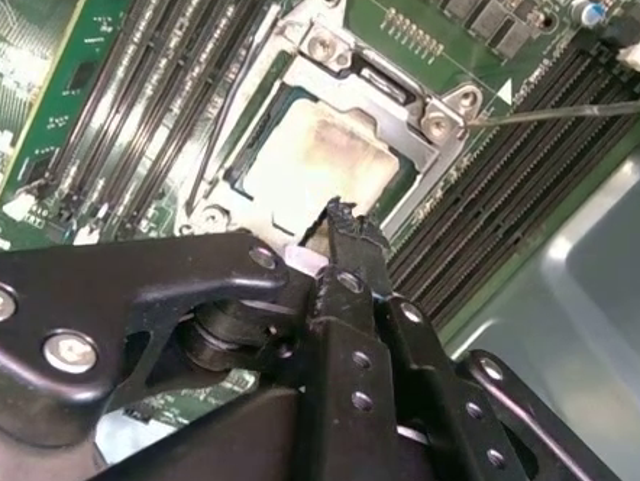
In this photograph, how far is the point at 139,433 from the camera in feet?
0.91

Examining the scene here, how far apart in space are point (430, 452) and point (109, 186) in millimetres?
153

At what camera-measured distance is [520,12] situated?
18.4 centimetres

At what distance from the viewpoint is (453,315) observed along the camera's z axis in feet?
0.78

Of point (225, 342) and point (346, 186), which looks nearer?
point (225, 342)

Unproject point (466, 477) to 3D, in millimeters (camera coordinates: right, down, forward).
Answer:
(20, 33, 77)

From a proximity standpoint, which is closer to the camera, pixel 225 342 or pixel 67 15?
pixel 225 342

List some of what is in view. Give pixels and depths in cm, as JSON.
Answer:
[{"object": "thin locking lever", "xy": [581, 109], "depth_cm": 19.6}]

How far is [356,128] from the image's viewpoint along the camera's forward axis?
0.19 metres

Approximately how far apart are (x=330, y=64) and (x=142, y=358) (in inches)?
4.89

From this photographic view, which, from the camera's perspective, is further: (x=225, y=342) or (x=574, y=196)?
(x=574, y=196)

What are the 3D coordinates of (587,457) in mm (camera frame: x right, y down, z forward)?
(49, 40, 104)

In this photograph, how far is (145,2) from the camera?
0.17 metres

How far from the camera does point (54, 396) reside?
0.06 meters

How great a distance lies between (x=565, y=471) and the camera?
9.8 centimetres

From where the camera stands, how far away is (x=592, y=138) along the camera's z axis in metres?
0.20

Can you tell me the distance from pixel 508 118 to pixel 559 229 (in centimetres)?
6.6

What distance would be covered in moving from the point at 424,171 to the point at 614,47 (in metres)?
0.07
